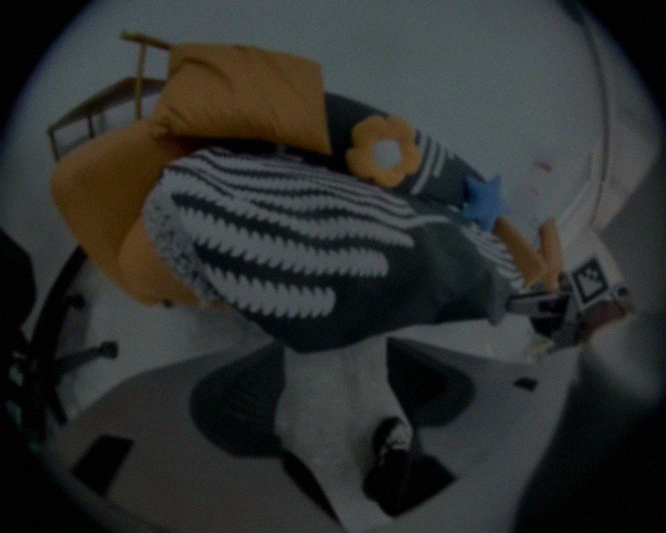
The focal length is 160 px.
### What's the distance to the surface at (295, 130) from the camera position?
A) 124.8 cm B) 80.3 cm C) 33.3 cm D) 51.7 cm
C

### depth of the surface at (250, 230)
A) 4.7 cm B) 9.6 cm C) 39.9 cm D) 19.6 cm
D

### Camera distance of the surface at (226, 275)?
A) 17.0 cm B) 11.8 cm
A

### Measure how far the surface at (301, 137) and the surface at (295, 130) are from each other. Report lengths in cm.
2.9 cm.

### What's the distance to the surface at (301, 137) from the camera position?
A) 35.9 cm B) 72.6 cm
A

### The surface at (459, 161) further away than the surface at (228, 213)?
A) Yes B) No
A

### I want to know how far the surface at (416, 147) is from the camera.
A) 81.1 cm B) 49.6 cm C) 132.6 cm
B

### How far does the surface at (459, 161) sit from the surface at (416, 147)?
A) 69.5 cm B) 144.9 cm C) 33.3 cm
C

